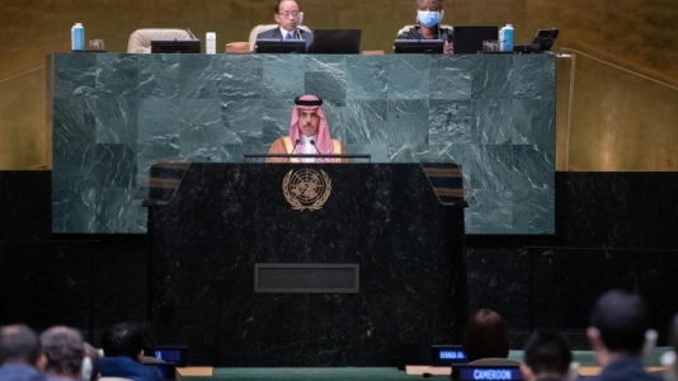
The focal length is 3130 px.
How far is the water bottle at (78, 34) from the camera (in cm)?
2632.8
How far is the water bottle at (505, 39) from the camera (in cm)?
2596.9
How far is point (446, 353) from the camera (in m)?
16.25
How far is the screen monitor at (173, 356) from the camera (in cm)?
1787.5
